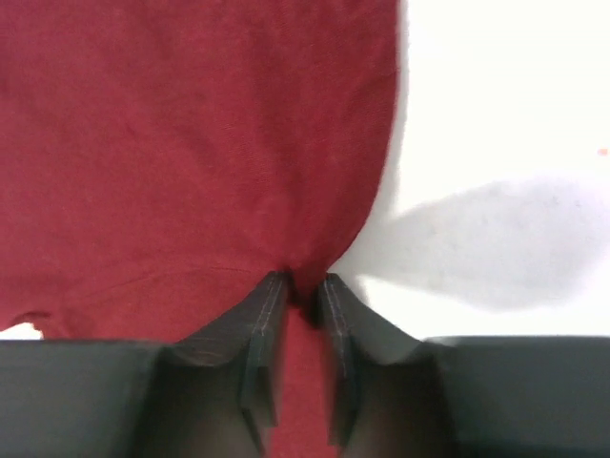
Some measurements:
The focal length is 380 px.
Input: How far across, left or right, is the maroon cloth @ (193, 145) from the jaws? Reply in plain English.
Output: The sideways correction needed to align the end effector with the maroon cloth @ (193, 145) is 4.4 cm to the left.
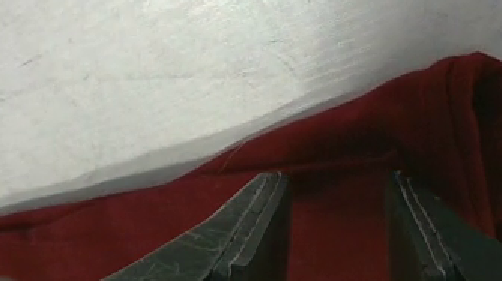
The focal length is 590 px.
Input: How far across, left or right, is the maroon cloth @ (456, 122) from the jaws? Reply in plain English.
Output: The sideways correction needed to align the end effector with the maroon cloth @ (456, 122) is 3.1 cm to the right.
